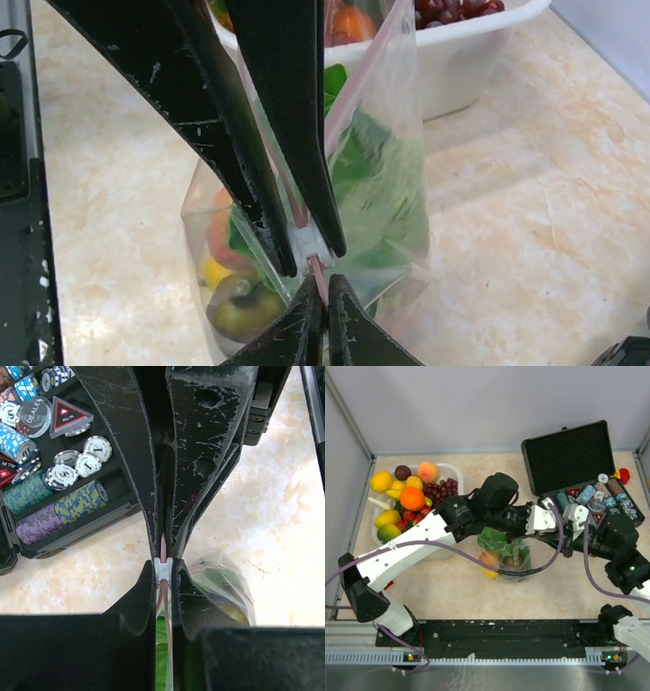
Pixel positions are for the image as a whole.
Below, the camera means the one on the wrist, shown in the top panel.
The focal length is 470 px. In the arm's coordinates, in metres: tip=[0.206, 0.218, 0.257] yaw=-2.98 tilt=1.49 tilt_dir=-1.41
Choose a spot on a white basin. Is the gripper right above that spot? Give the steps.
White basin: at (466, 60)
Going straight down, the gripper lands at: (327, 285)
Error right in the picture ≈ 0.143 m
Error up in the picture ≈ 0.325 m
Picture right, in the arm's axes = (cos(yaw), sin(yaw)) = (cos(-2.98), sin(-2.98)) = (-0.987, -0.161)
Picture up, in the arm's axes = (-sin(yaw), cos(yaw)) = (0.161, -0.987)
Move = error right × picture right + error up × picture up = 0.143 × (-0.987, -0.161) + 0.325 × (0.161, -0.987) = (-0.089, -0.344) m
New position = tip + move = (0.206, 0.218) + (-0.089, -0.344) = (0.117, -0.126) m
Length of the move = √((-0.089)² + (-0.344)²) = 0.355 m
Lined up (within 0.02 m)? 0.355 ≥ 0.02, so no
